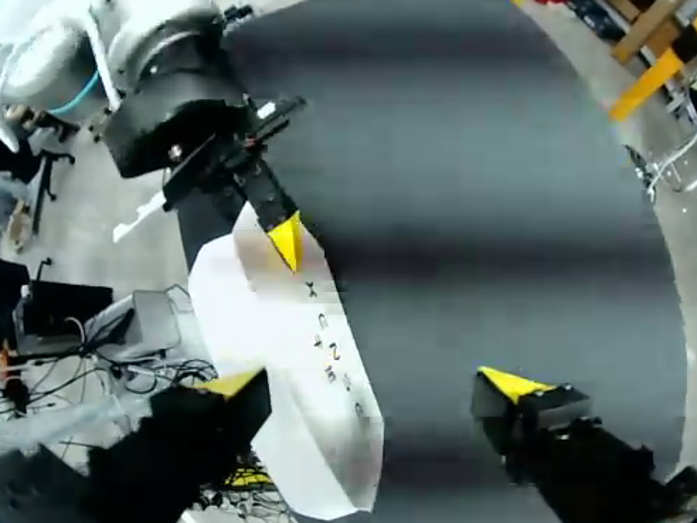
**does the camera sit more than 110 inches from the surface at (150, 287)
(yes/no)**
no

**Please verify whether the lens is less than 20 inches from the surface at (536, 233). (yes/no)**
yes

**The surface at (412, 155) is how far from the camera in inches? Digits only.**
13.6

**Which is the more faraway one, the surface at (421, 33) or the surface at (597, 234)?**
surface at (421, 33)

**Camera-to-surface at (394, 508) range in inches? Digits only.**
11.5

